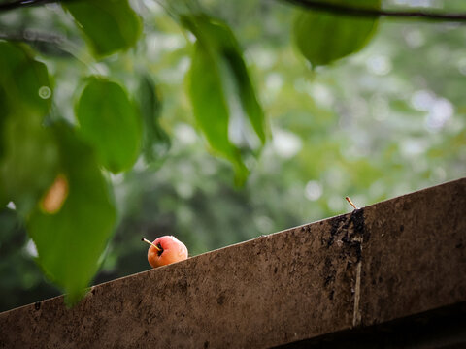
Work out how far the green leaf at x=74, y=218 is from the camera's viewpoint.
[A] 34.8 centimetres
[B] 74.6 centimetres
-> [A] 34.8 centimetres
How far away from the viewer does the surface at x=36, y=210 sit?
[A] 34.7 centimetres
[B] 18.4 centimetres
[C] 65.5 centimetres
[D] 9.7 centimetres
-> [A] 34.7 centimetres
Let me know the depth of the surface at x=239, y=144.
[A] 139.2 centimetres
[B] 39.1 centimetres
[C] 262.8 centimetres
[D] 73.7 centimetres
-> [B] 39.1 centimetres
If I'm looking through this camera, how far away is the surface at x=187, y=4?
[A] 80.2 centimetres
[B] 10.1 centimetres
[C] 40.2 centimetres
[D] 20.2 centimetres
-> [C] 40.2 centimetres
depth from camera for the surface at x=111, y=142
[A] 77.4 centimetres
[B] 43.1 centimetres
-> [B] 43.1 centimetres
